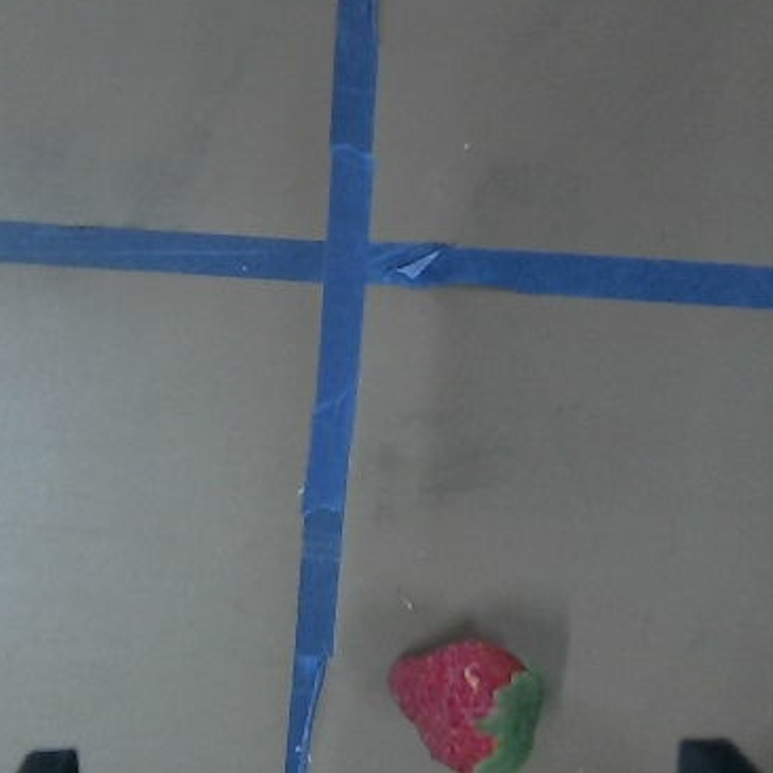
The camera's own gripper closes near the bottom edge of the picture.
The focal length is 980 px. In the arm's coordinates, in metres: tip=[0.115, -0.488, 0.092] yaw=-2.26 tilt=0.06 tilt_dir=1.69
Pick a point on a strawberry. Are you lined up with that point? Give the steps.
Strawberry: pixel (472, 698)
Where the gripper would land: (364, 588)
Error right in the image ≈ 0.025 m
Error up in the image ≈ -0.019 m
Image right, in the arm's axes = (cos(yaw), sin(yaw)) = (cos(-2.26), sin(-2.26)) = (-0.636, -0.772)
Image up, in the arm's axes = (-sin(yaw), cos(yaw)) = (0.772, -0.636)
Move = error right * image right + error up * image up = 0.025 * (-0.636, -0.772) + (-0.019) * (0.772, -0.636) = (-0.031, -0.007) m
Goal = tip + move = (0.115, -0.488) + (-0.031, -0.007) = (0.084, -0.495) m
Length of the move = sqrt((-0.031)^2 + (-0.007)^2) = 0.032 m
Lined up (within 0.02 m)? 0.032 >= 0.02, so no
